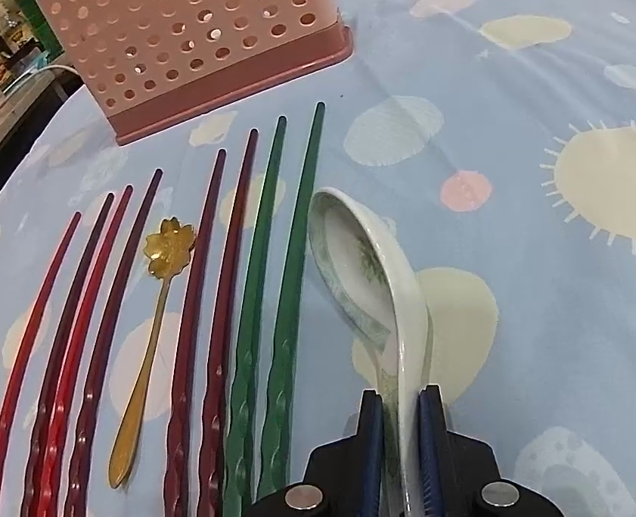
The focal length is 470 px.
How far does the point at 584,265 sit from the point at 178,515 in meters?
0.148

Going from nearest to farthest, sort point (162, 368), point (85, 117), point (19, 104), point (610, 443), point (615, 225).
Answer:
point (610, 443) < point (615, 225) < point (162, 368) < point (85, 117) < point (19, 104)

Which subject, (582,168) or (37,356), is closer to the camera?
(582,168)

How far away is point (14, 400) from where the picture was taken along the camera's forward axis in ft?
0.650

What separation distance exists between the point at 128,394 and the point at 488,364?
0.133 m

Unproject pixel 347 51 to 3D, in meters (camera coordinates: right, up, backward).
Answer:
(0.014, 0.131, -0.278)

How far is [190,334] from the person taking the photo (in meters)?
0.170

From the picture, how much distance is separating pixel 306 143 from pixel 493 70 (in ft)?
0.326

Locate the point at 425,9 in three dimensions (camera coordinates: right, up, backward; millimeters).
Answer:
(68, 176, -291)

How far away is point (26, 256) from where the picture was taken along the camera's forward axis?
0.938ft

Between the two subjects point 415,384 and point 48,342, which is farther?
point 48,342

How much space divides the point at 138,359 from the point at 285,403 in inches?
3.00

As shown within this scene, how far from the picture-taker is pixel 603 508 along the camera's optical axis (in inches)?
3.32

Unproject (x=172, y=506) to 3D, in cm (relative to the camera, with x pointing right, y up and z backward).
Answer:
(-4.9, -7.5, -12.8)

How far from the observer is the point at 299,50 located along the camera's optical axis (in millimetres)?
275

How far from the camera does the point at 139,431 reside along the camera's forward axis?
15.4 cm

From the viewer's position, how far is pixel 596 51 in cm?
19.3

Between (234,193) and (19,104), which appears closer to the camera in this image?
(234,193)

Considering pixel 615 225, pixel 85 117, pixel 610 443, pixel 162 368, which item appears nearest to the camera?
pixel 610 443

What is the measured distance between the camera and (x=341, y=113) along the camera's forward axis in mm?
229

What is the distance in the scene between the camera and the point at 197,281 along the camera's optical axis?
7.35 inches

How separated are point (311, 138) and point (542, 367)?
153 millimetres

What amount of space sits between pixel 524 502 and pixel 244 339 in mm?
110
